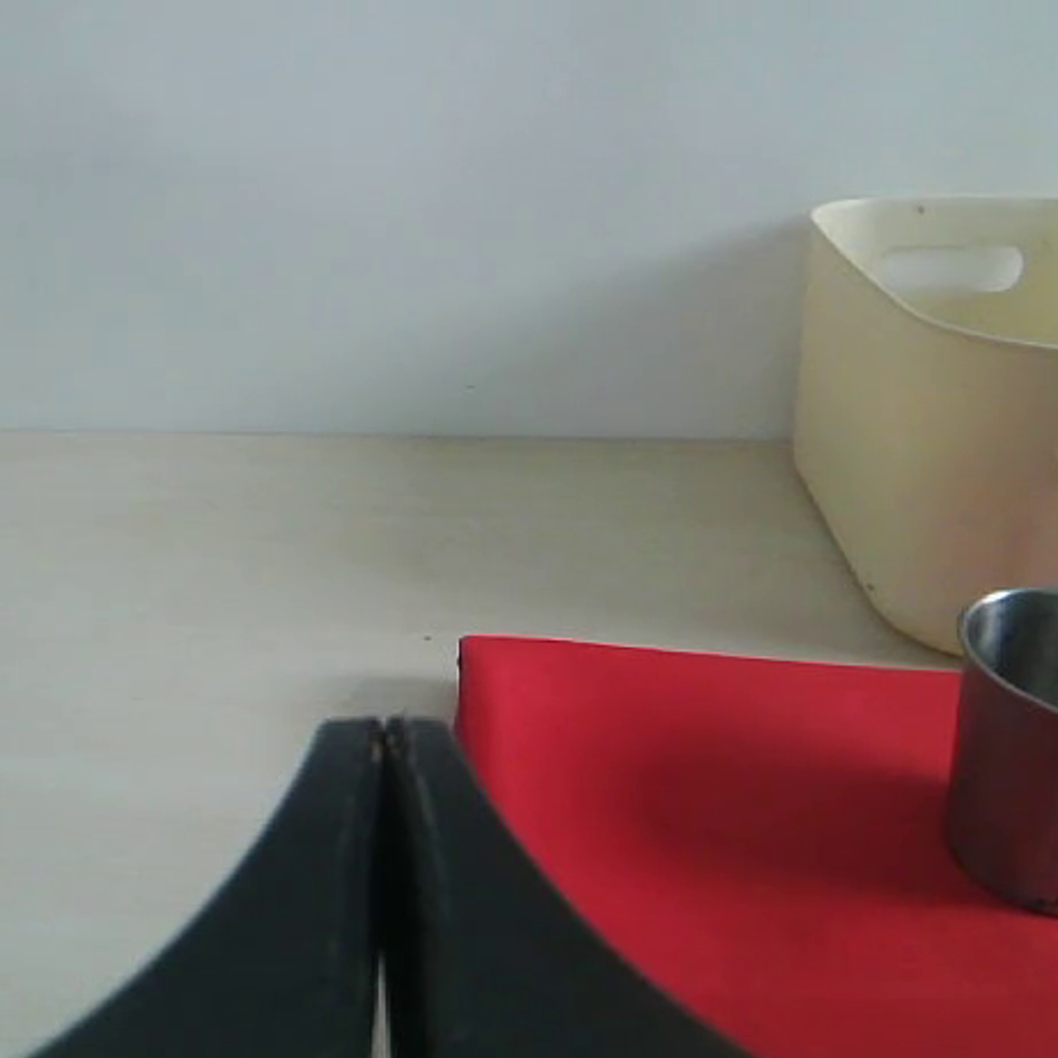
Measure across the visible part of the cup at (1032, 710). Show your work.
Actual size ~ 10.3 cm
Edge pixels: (1032, 588), (1032, 909)
Size in the image = 909 - 588 = 321 px
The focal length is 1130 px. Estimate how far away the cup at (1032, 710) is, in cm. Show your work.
Depth = focal length * actual size / size in the image = 1130 * 10.3 / 321 = 36.3 cm
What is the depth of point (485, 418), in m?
0.70
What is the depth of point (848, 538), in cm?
55.4
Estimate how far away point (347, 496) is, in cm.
63.8
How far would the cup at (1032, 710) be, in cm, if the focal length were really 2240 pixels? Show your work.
Depth = focal length * actual size / size in the image = 2240 * 10.3 / 321 = 71.9 cm
